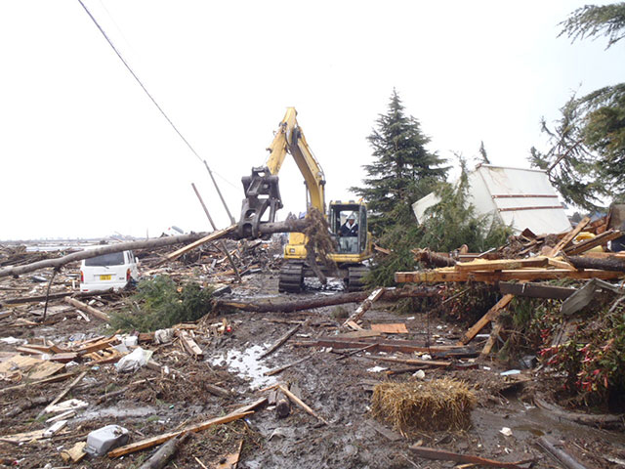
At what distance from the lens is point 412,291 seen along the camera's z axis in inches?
368

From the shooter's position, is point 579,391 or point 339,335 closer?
point 579,391

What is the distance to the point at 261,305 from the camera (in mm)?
10438

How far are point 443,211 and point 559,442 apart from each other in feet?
25.8

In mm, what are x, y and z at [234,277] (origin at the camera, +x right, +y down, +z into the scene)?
(-3922, 2195, 19312)

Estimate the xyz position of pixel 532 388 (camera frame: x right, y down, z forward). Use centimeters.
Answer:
(279, 195, 484)

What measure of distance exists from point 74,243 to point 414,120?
101 ft

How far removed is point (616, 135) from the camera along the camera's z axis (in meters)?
9.67

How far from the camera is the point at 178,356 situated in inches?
273

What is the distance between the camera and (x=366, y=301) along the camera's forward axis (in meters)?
8.98

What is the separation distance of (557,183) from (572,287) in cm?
1354

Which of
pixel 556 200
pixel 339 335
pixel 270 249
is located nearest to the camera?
pixel 339 335

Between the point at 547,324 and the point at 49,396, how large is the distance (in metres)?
6.75

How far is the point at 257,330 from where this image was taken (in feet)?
28.4

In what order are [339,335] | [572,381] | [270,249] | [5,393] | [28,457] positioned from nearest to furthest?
1. [28,457]
2. [572,381]
3. [5,393]
4. [339,335]
5. [270,249]

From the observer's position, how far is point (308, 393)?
522cm

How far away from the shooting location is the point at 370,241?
14.8 m

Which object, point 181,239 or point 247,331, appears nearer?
point 247,331

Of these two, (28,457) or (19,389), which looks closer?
(28,457)

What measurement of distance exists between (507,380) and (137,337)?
680cm

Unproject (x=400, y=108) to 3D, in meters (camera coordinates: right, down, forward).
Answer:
(5.02, -7.13, 21.73)

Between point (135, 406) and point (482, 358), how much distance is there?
5.18 m

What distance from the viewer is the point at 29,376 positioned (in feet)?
19.2
